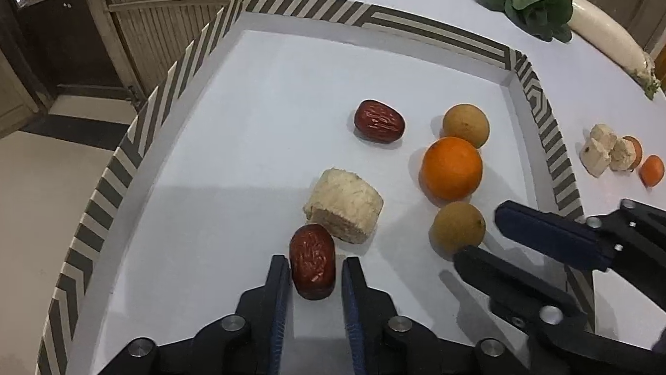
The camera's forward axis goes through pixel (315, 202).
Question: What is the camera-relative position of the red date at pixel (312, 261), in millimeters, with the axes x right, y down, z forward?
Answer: (0, 26, 116)

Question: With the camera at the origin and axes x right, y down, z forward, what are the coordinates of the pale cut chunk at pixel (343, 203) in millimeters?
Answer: (11, 3, 115)

